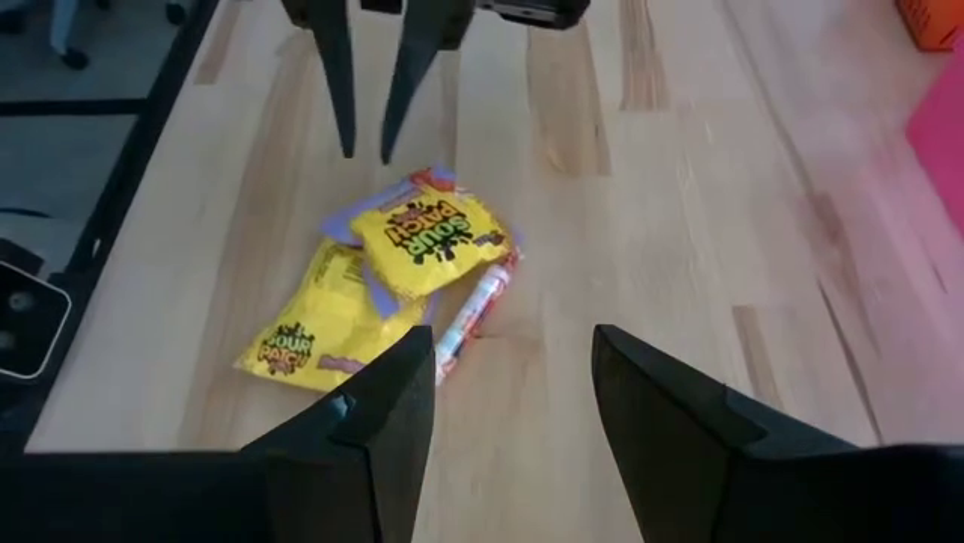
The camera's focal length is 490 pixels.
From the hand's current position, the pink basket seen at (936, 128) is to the right.
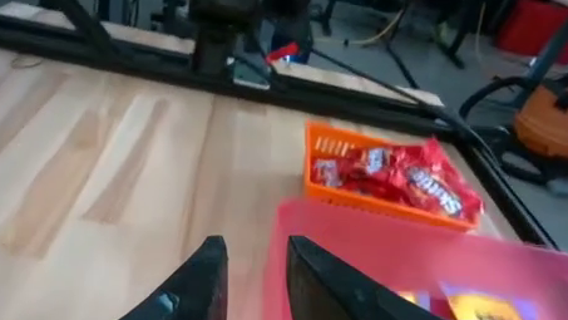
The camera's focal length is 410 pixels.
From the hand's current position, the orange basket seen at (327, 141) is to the right.
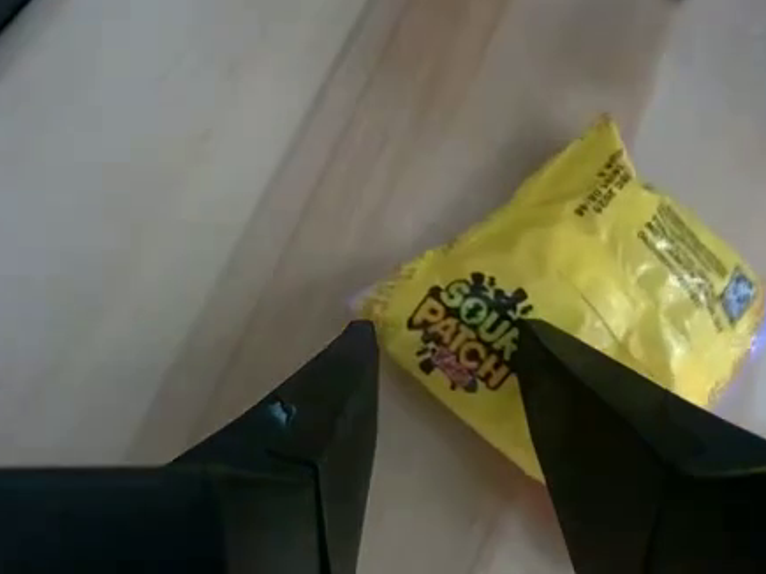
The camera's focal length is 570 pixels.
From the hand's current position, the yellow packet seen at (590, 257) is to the right.
